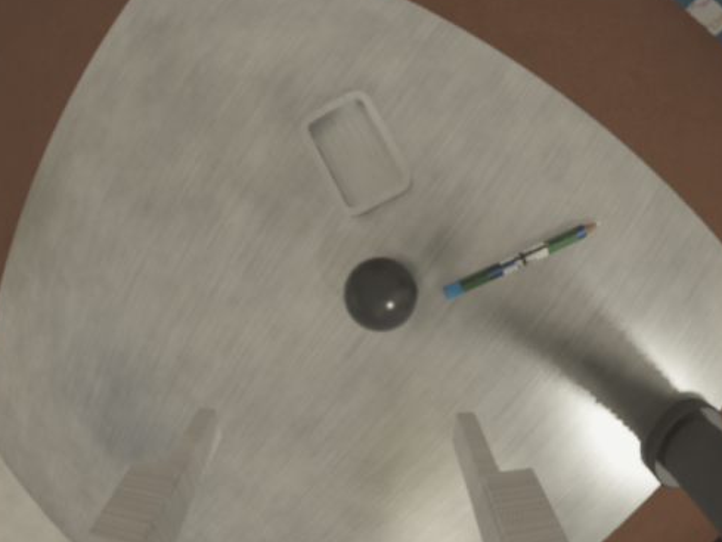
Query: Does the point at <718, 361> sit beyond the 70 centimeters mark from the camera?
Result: No.
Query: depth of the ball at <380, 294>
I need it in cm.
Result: 27.6 centimeters.
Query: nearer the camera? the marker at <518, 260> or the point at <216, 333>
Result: The marker at <518, 260>.
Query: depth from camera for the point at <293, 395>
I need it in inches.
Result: 14.0 inches.
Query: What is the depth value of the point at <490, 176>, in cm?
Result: 31.0 centimeters.
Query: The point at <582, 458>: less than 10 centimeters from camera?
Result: No.
